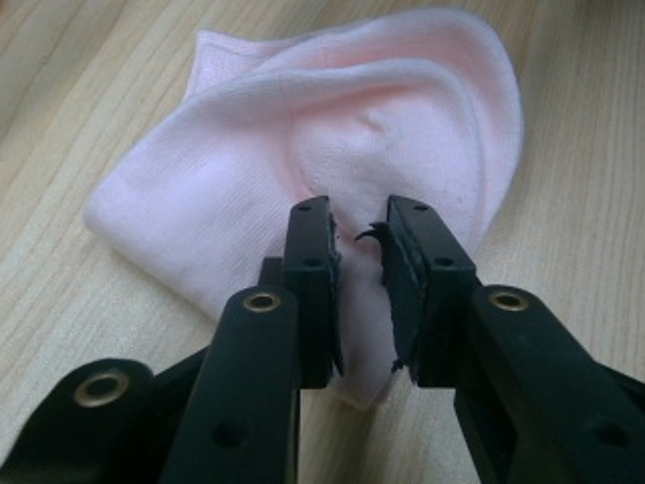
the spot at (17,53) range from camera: 14.8 cm
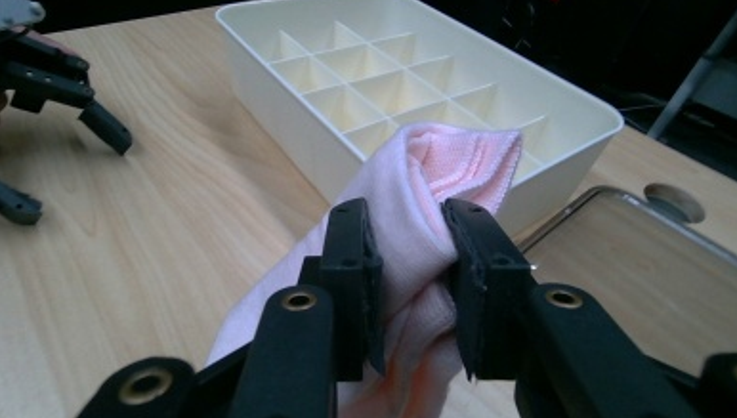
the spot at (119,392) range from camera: 5.3 cm
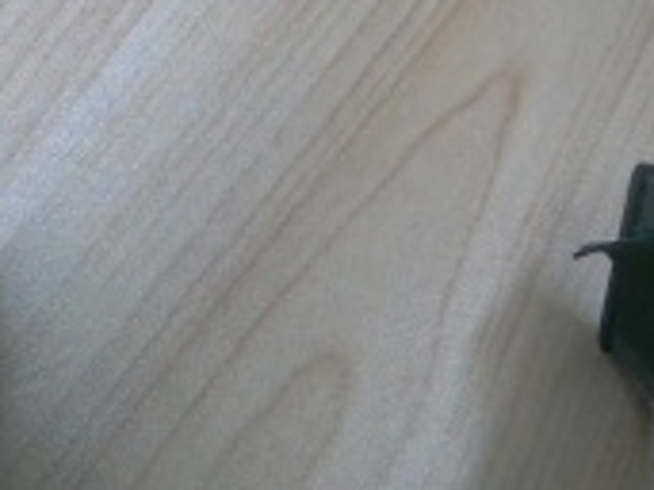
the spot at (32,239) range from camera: 10.2 cm
